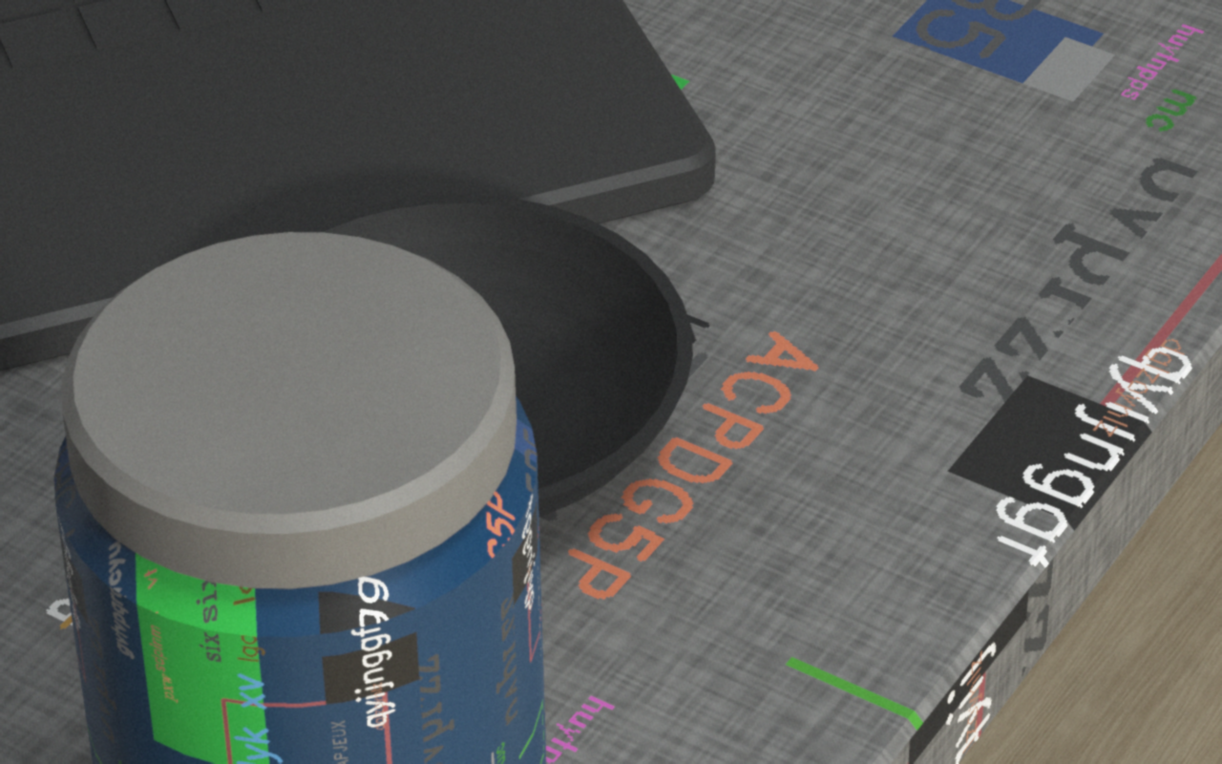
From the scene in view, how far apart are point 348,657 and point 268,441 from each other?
0.034 meters

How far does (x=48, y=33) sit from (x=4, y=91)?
21 millimetres

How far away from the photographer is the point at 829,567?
0.751 metres

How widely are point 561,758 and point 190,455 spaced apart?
0.165 metres

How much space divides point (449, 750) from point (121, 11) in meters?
0.315

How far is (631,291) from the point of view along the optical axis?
786mm

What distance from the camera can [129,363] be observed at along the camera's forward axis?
58.5 centimetres

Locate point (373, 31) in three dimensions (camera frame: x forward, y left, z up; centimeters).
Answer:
(86.3, 5.2, 7.8)

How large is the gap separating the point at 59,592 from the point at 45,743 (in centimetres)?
4.0

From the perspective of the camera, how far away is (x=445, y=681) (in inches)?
23.14

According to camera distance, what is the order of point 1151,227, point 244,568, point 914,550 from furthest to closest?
point 1151,227
point 914,550
point 244,568

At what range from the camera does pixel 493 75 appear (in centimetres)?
85.0

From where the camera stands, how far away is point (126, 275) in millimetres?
801

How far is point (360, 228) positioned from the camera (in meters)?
0.796

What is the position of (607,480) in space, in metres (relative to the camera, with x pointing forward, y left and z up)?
(0.744, 0.001, -0.019)

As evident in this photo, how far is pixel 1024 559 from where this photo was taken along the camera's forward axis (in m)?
0.753

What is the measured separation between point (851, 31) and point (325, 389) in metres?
0.326

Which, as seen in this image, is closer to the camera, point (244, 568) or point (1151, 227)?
point (244, 568)

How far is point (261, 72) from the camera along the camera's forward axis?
2.795 ft

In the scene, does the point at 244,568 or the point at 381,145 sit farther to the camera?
the point at 381,145

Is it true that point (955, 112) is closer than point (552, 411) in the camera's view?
No

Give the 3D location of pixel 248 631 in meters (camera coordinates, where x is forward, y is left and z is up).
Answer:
(0.570, 0.053, -0.036)

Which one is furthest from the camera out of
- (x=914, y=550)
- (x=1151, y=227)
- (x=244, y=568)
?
(x=1151, y=227)
